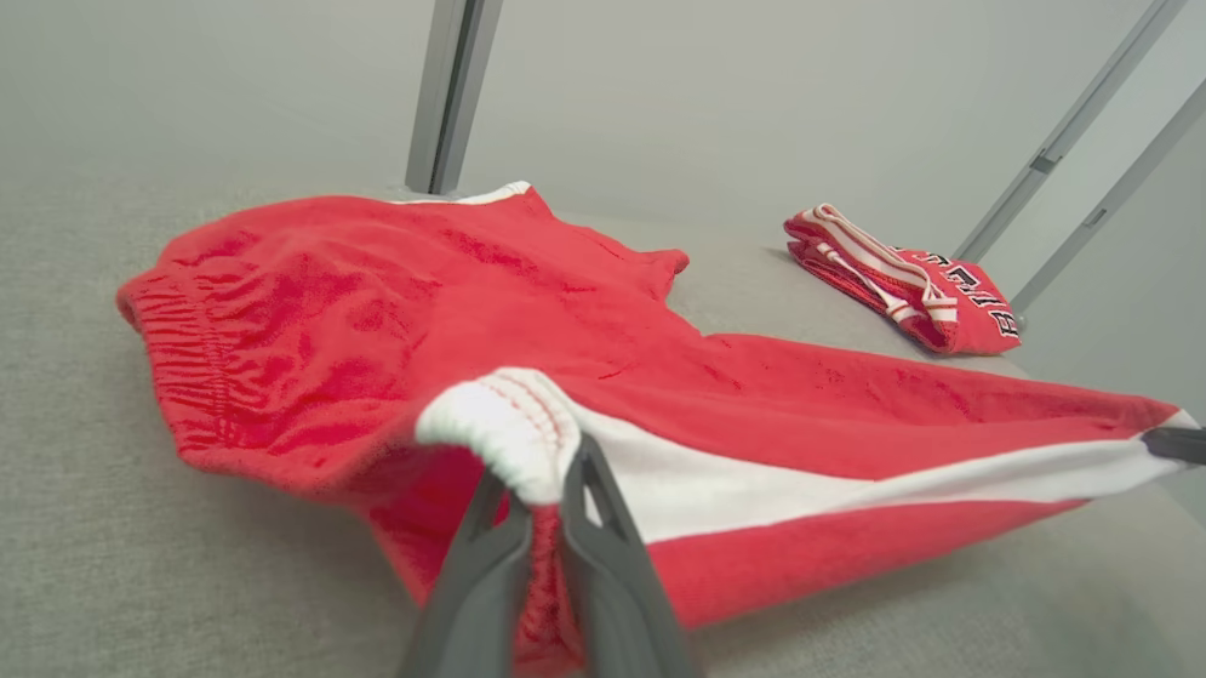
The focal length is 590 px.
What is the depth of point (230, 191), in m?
0.324
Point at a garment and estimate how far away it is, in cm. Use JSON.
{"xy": [932, 292], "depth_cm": 45.9}
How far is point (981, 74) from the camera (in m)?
0.866
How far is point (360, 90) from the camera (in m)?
0.600
